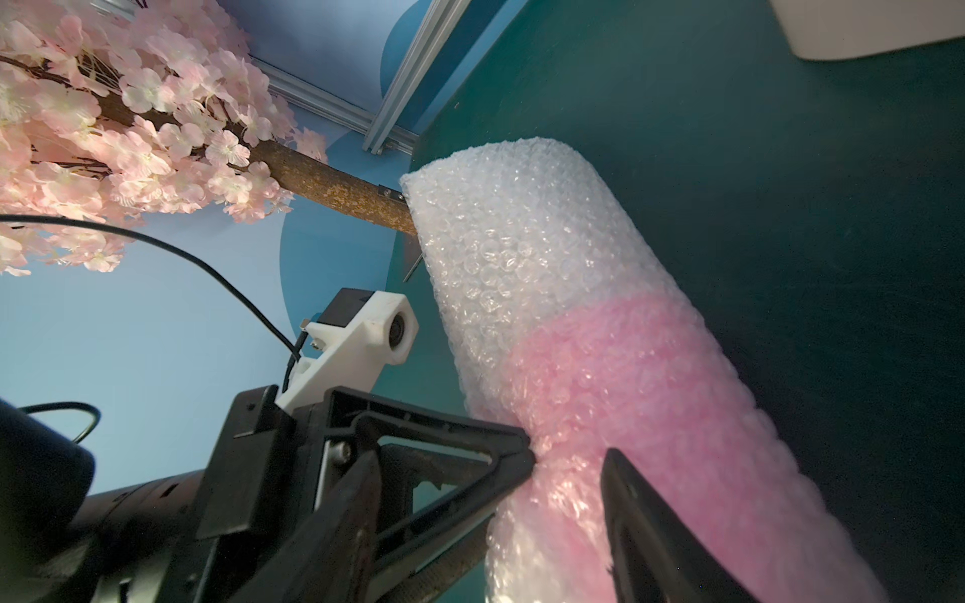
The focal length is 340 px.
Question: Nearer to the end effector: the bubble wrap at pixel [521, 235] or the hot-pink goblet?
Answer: hot-pink goblet

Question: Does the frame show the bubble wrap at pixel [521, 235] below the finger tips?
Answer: no

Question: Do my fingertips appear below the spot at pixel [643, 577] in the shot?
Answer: no

